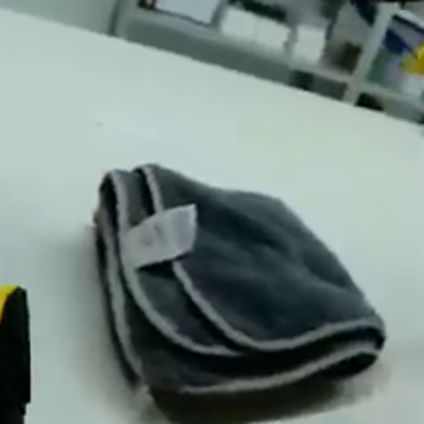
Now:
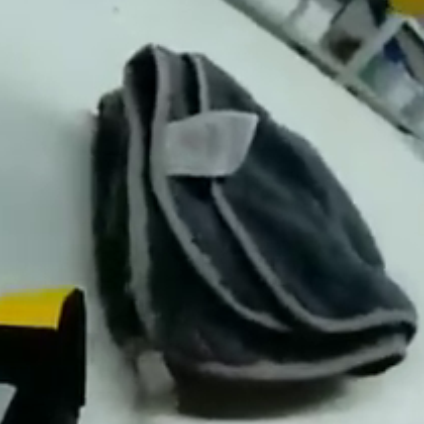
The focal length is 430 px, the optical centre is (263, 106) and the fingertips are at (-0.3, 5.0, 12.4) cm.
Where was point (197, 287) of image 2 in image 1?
[160, 339]
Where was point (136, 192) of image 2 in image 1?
[115, 283]
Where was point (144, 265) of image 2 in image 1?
[125, 330]
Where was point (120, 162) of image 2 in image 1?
[105, 263]
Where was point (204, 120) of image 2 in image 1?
[155, 221]
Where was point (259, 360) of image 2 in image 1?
[222, 380]
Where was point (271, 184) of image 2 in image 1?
[226, 248]
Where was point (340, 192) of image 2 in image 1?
[302, 232]
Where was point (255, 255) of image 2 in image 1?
[206, 307]
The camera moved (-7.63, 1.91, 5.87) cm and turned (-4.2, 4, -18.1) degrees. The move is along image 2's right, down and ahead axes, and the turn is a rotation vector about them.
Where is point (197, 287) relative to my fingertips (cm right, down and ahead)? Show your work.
Match in image 1: (160, 339)
Lens distortion: too large to triangulate
Estimated depth: about 14.1 cm
Right of the camera: about -2.3 cm
Down from the camera: about 6.4 cm
Offset = (right, down, depth) - fingertips = (-2.3, 6.4, 14.1) - (-0.3, 5.0, 12.4) = (-2.0, 1.4, 1.7) cm
Between the fingers? no
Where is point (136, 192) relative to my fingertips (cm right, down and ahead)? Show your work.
Match in image 1: (115, 283)
Lens distortion: too large to triangulate
Estimated depth: about 16.1 cm
Right of the camera: about -5.0 cm
Down from the camera: about 3.4 cm
Offset = (right, down, depth) - fingertips = (-5.0, 3.4, 16.1) - (-0.3, 5.0, 12.4) = (-4.7, -1.6, 3.7) cm
Between the fingers? no
